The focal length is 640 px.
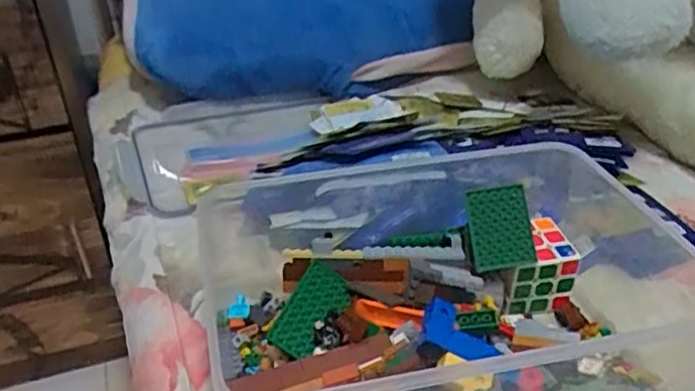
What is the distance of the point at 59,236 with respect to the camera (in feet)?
3.210

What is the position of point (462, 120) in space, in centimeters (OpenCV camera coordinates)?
(15.2, -9.9, 84.8)

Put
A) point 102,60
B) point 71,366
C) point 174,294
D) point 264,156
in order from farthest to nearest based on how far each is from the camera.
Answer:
point 102,60 > point 71,366 > point 264,156 > point 174,294

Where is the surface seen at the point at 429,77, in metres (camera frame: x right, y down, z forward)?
(0.120, -0.173, 0.939)

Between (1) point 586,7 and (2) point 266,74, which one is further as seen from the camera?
(2) point 266,74

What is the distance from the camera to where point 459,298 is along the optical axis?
509 mm

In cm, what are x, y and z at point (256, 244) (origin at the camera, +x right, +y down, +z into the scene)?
(-9.0, 4.8, 63.4)

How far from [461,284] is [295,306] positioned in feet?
0.424

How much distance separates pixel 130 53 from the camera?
1010 mm

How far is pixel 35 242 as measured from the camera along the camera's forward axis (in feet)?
3.191

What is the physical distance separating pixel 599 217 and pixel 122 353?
844 millimetres

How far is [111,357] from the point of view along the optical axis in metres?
1.103

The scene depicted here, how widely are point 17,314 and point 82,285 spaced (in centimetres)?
10.9

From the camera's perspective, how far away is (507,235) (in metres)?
0.507

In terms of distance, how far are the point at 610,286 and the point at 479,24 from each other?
0.441m

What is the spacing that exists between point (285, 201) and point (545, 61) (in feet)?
1.582

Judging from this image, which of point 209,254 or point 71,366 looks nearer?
point 209,254

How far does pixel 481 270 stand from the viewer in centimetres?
50.3

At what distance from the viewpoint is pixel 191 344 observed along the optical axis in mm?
509

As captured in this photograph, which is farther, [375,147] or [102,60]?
[102,60]

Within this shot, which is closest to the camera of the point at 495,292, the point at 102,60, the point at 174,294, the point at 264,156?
the point at 495,292

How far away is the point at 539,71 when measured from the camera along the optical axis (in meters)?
0.933

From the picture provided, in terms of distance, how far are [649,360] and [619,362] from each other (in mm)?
23
